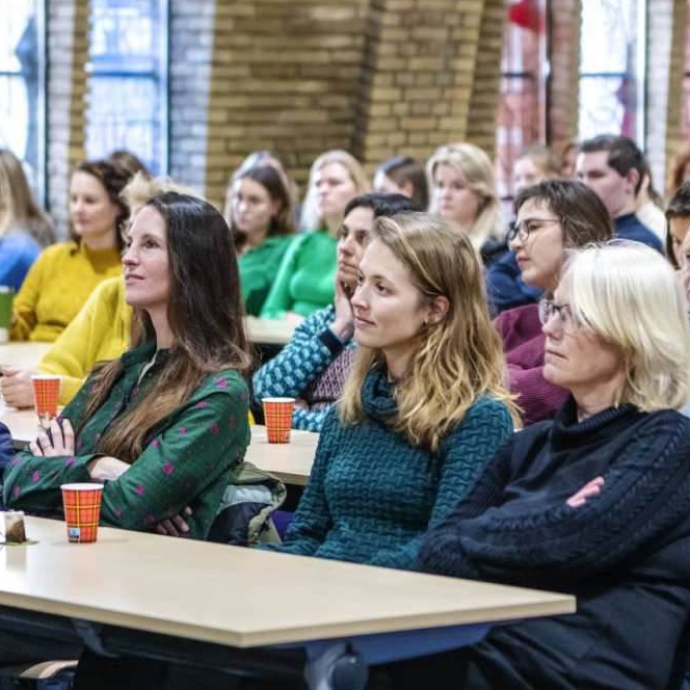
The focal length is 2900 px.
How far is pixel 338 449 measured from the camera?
603cm

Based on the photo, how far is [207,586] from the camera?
15.9 feet

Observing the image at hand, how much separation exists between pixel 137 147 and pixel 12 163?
4946 millimetres

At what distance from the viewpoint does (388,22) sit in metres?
17.3

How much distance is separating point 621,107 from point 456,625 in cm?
1673

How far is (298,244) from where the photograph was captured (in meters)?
12.4

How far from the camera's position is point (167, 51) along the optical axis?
17.4 metres

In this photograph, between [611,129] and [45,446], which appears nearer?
[45,446]

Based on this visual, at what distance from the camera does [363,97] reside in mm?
17490

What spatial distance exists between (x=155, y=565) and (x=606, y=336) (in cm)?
90

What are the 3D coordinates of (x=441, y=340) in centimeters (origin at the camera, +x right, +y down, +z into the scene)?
(20, -1, 599)

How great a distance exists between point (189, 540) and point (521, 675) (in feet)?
2.80

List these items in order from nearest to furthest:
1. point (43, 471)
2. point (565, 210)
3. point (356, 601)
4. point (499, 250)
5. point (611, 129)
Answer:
point (356, 601) < point (43, 471) < point (565, 210) < point (499, 250) < point (611, 129)

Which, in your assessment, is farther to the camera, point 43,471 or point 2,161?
point 2,161

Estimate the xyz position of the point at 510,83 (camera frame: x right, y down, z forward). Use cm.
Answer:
(115, -181, 2009)

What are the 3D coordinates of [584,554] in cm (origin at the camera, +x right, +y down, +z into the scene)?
(41, 36, 500)

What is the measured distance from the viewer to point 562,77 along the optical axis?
20070mm

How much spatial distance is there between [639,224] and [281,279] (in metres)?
2.09

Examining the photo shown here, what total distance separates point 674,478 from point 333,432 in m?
1.24

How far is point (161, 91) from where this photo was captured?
1749 cm

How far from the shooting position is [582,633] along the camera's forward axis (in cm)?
504

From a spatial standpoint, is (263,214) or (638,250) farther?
(263,214)

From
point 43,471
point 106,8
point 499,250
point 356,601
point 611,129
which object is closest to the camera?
point 356,601
